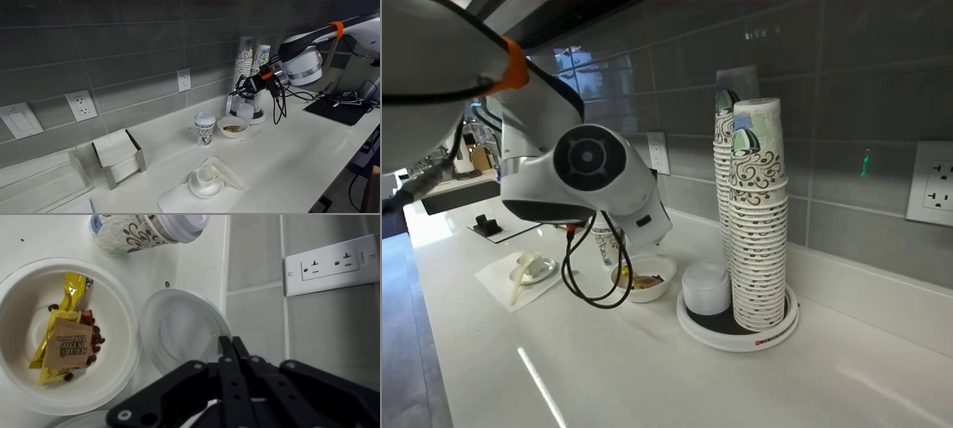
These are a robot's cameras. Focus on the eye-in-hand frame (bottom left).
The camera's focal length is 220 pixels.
distance the round white bowl near (119, 339) and the spot at pixel (241, 333)
(Unit: inches) 7.5in.
How far off is the translucent white lid near (178, 324) from whoever took this picture? (Unit: inches) 7.7in.
Tell me the distance between the translucent white lid near (178, 324) and the spot at pixel (101, 242). (Unit: inches) 7.1in.
Looking at this photo, what's the depth of the round white bowl near (119, 339)? (Unit: inches) 11.1in.
Which is closer: the spot at pixel (252, 349), the spot at pixel (101, 242)? The spot at pixel (101, 242).
